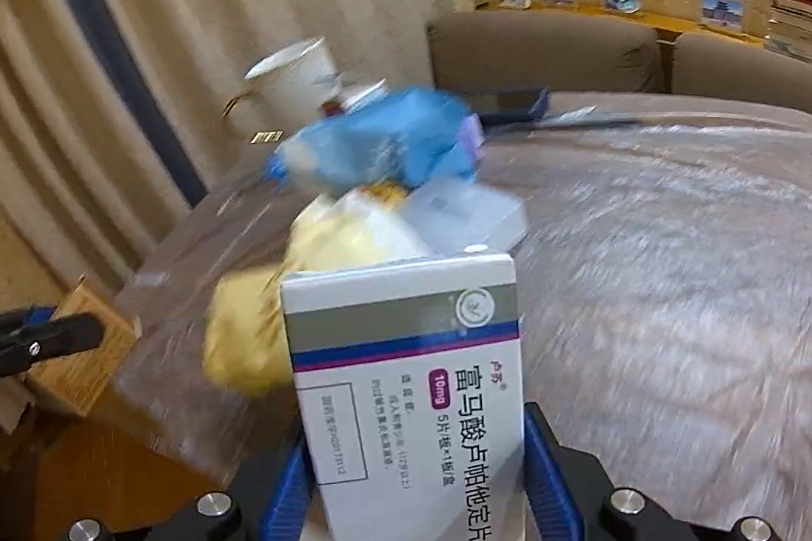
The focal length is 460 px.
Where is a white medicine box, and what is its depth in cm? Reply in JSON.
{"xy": [414, 439], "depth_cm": 9.8}
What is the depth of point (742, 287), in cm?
21.1
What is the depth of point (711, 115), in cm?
32.7
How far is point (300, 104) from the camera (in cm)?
44.4
